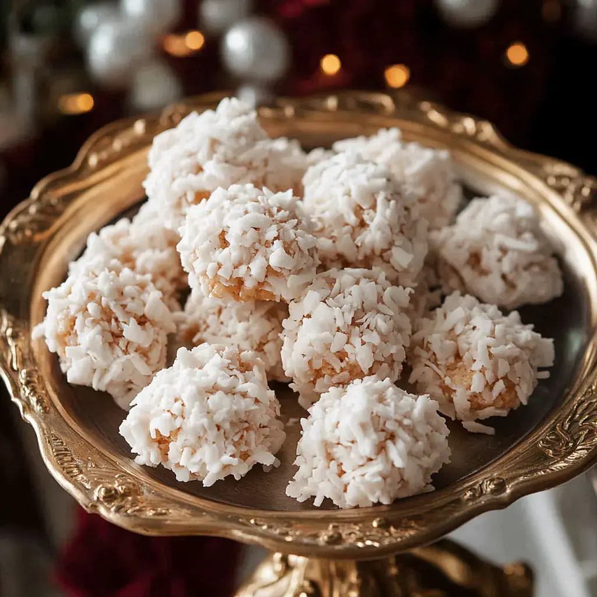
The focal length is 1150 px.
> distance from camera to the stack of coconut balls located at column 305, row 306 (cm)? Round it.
31 centimetres.
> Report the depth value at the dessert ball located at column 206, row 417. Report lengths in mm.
289 millimetres.
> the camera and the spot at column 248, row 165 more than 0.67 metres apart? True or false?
False.
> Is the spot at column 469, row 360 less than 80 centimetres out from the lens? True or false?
True.
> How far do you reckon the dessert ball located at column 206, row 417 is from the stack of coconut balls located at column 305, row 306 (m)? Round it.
0.04 metres.
